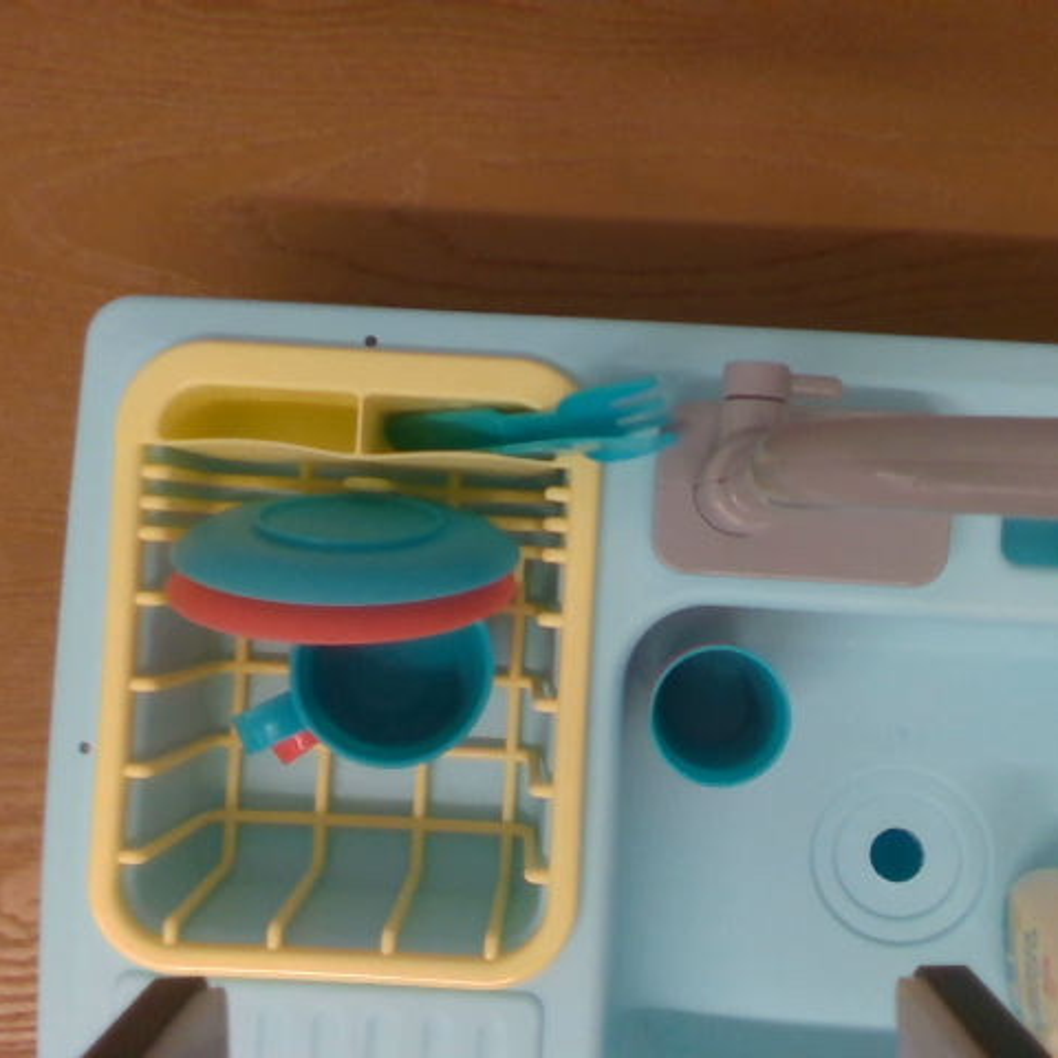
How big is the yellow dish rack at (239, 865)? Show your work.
Real size ≈ 17.9 cm
Opposite edges: (328, 977), (362, 352)
Size in the image = √((362 - 328)² + (977 - 352)²) = 626 px
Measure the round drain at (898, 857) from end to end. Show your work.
Real size ≈ 5.8 cm
Opposite edges: (814, 857), (986, 857)
Size in the image = 986 - 814 = 172 px
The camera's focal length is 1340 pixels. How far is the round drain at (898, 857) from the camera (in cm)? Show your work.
Distance from the camera = focal length × real size / size in the image = 1340 × 5.8 / 172 = 45.2 cm
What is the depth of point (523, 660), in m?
0.450
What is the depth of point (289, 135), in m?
0.502
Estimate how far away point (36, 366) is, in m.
0.504
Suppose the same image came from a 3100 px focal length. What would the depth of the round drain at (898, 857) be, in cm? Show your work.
Distance from the camera = focal length × real size / size in the image = 3100 × 5.8 / 172 = 104.5 cm
